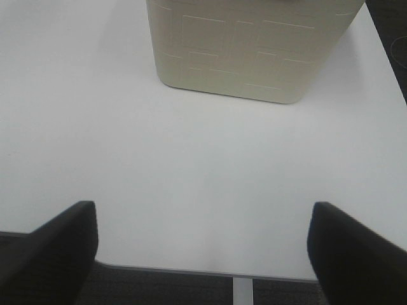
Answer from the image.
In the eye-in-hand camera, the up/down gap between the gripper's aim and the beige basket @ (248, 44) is 4.5 cm up.
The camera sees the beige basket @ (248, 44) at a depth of 36.7 cm.
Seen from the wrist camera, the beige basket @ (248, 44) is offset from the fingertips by 5.7 cm right.
